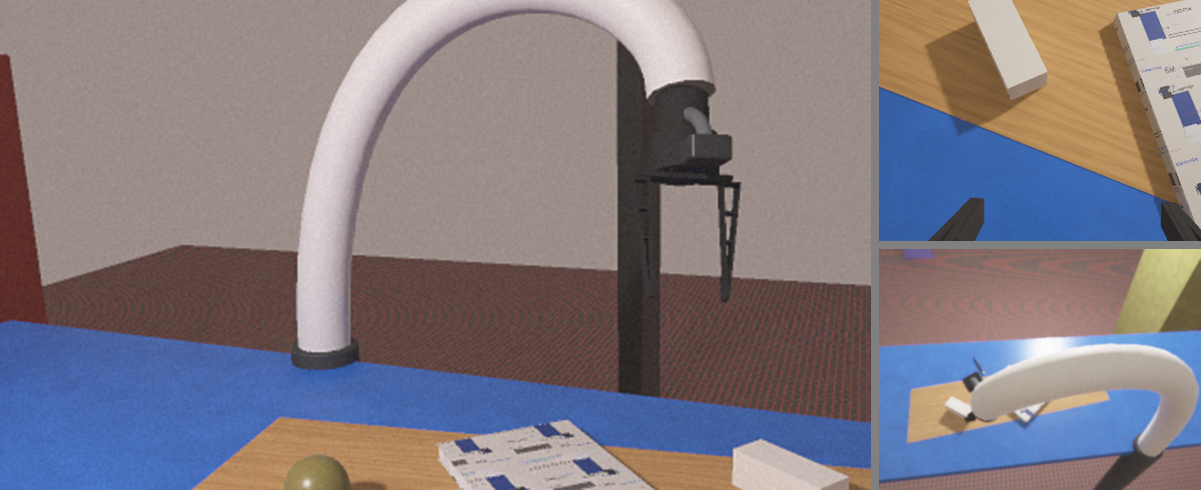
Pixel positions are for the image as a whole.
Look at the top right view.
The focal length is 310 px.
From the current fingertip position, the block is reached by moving 2 inches to the left, 3 inches up and 6 inches forward.
